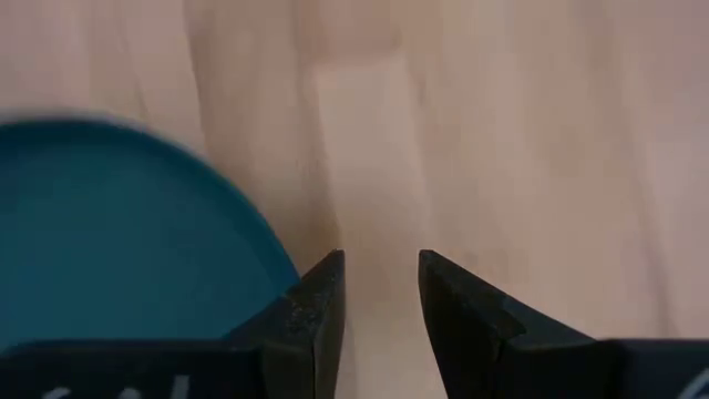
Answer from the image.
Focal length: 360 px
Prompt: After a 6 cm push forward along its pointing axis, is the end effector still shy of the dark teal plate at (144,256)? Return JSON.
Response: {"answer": false}

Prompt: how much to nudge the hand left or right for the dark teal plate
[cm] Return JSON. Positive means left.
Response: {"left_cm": 10.0}

